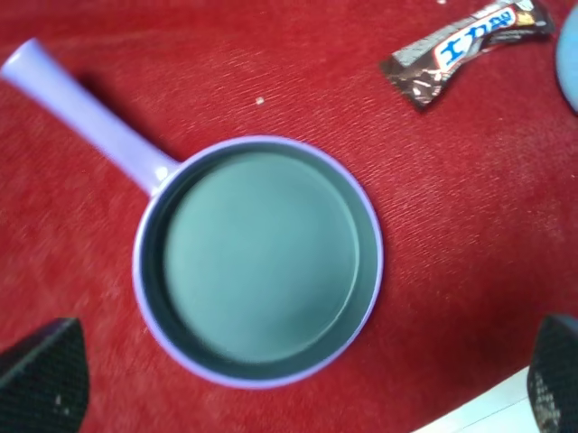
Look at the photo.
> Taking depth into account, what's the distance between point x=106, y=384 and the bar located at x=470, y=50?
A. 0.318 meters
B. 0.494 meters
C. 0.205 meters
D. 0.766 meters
A. 0.318 meters
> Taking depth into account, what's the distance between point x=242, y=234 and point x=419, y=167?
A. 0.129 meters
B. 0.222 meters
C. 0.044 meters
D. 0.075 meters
A. 0.129 meters
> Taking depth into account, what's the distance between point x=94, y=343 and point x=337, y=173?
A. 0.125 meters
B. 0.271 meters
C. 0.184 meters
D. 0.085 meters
C. 0.184 meters
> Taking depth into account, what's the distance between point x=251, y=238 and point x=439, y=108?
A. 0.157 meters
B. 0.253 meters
A. 0.157 meters
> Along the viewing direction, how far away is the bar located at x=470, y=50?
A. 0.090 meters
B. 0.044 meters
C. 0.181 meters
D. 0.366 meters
D. 0.366 meters
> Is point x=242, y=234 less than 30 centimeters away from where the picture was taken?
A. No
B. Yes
A. No
